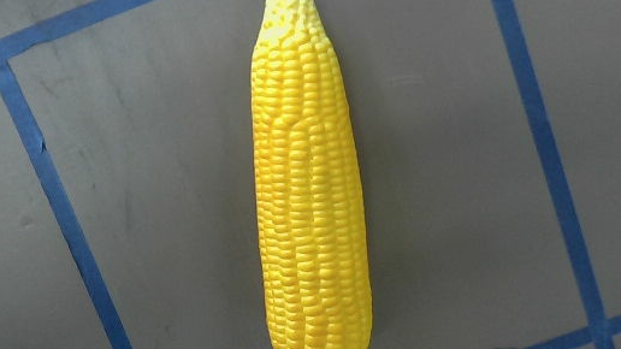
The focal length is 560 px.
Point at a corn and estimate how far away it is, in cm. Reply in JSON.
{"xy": [312, 242], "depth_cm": 23.4}
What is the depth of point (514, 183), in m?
0.277
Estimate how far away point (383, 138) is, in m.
0.275
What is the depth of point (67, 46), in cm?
26.9
